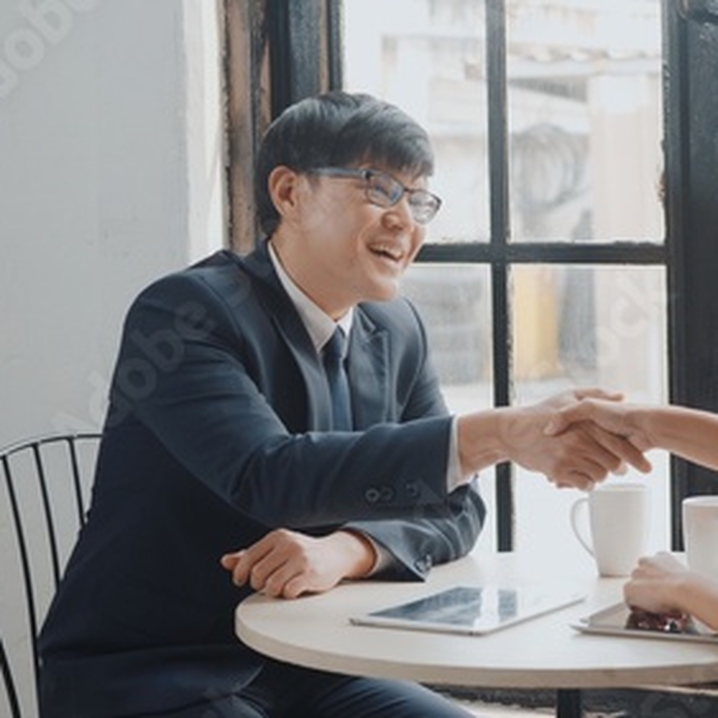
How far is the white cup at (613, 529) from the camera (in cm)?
213.5
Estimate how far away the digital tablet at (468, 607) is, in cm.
194.2
